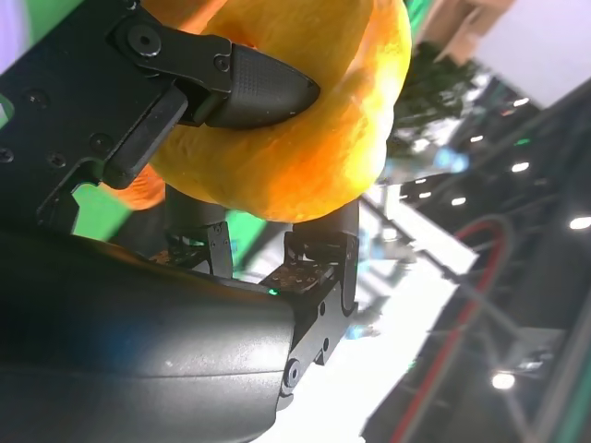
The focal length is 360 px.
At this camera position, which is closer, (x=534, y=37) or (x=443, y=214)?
(x=534, y=37)

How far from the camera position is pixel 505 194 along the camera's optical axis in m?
4.896

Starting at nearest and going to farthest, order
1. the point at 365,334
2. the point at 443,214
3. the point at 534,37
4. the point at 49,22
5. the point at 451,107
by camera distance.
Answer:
1. the point at 49,22
2. the point at 365,334
3. the point at 534,37
4. the point at 451,107
5. the point at 443,214

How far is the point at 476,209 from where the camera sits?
5362mm

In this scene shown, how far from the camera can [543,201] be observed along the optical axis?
4.016 meters

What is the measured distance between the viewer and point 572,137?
4245 millimetres

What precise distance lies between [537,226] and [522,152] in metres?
1.815

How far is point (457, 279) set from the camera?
97.1 centimetres

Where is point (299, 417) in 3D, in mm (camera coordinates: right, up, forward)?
(-1, -1071, 1935)

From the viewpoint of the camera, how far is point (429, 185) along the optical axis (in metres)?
5.402

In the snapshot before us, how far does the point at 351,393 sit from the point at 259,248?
1.102 meters

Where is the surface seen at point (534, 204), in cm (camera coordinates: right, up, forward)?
(274.1, 19.0, 415.7)

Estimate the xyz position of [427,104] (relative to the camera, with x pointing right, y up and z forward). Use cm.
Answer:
(155.5, 141.8, 436.4)

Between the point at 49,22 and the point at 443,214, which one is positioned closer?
the point at 49,22

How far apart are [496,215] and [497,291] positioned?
137.9 centimetres

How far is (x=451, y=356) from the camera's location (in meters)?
3.888

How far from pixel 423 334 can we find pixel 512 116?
172.20 inches

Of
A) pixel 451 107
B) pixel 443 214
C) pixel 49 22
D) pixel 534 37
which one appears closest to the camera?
pixel 49 22

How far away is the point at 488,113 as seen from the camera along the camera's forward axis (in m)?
5.129

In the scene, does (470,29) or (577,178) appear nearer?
(470,29)

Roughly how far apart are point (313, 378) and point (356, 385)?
240mm

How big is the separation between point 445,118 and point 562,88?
2.216 m

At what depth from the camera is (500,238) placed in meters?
4.373
